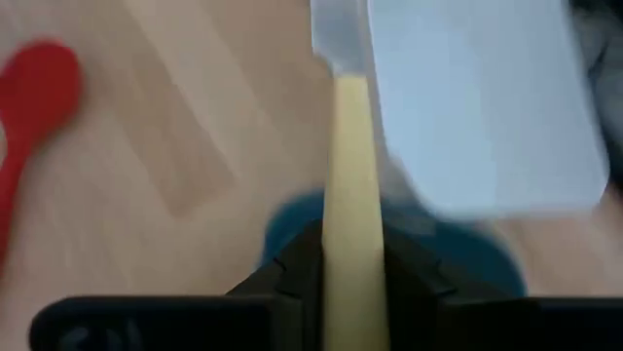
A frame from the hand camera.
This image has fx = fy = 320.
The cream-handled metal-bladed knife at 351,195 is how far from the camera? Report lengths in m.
0.09 m.
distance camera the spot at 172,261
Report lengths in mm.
205 mm.
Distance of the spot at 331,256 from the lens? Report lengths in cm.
8 cm.
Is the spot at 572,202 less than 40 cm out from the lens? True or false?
True.
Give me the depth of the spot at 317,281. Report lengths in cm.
8 cm.
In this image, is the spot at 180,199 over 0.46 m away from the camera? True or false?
False.
